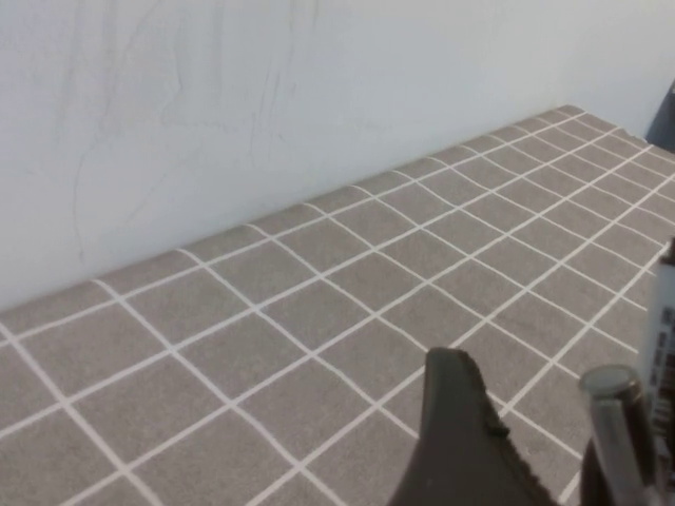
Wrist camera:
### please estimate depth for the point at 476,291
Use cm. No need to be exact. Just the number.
36

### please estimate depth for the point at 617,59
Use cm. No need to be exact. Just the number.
72

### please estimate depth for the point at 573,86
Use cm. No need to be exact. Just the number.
66

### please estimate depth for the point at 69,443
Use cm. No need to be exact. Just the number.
23

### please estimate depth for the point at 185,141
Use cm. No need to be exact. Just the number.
31

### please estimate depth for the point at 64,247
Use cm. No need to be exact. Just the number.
29

